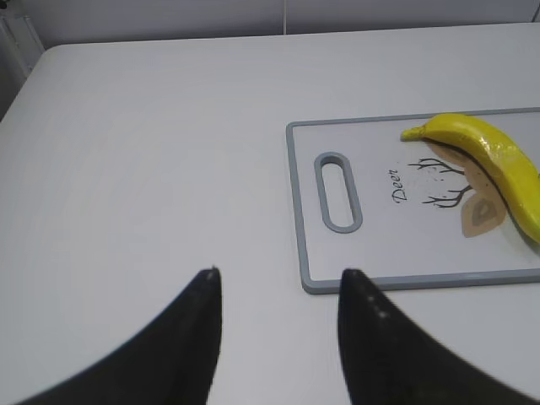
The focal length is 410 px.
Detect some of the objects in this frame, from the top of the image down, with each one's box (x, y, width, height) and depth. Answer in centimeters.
1. white cutting board: [288, 111, 252, 183]; 41.7 cm
2. yellow banana: [401, 114, 139, 129]; 41.2 cm

